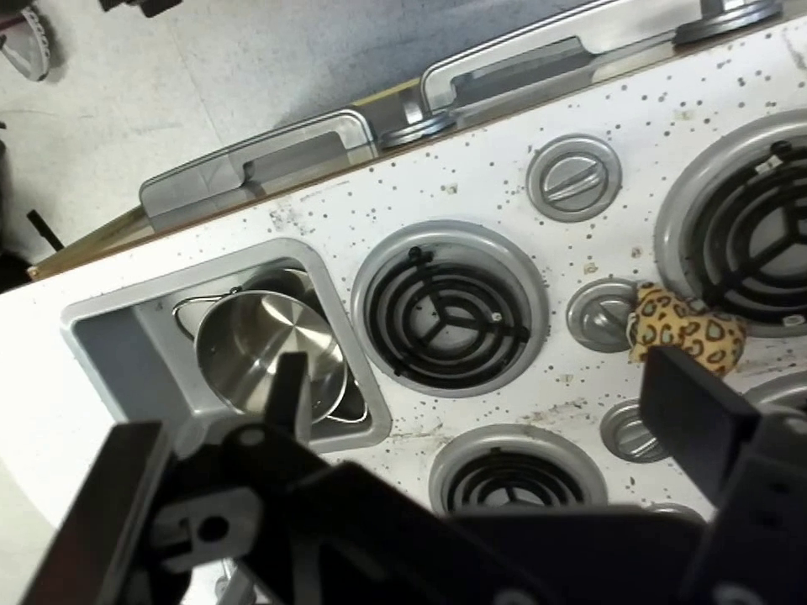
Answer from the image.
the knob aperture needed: 0.04 m.
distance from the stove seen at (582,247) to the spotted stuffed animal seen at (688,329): 0.08 m.
